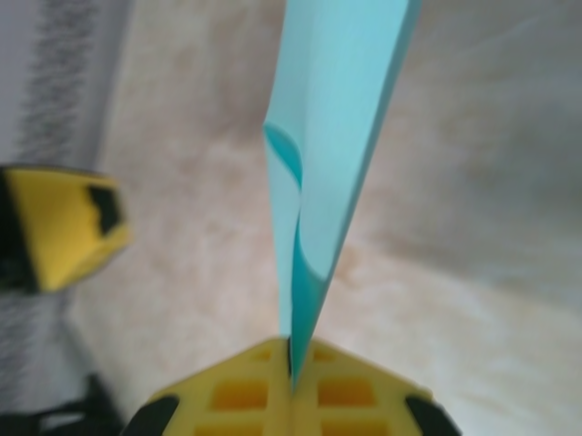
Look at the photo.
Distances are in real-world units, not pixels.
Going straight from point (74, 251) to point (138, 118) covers 40.5 cm.
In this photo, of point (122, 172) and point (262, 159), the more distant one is point (122, 172).
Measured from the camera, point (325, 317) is 24.5 cm away.
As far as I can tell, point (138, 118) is 50.4 cm from the camera.
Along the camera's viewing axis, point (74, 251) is 15.3 cm out.
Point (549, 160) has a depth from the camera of 16.6 cm.
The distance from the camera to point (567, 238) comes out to 15.8 cm.
